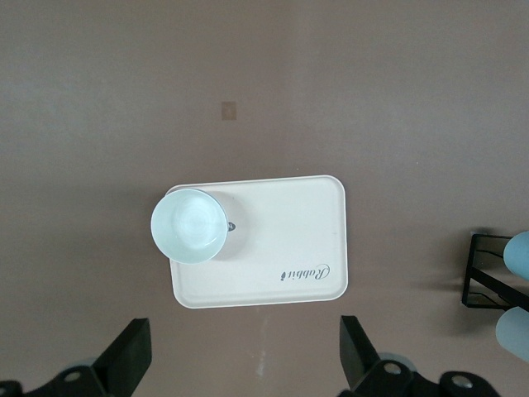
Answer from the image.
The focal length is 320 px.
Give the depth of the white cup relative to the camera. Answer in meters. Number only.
0.543
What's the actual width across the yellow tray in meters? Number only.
Yellow tray not found.
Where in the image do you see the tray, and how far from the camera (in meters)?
(x=281, y=241), 0.558 m
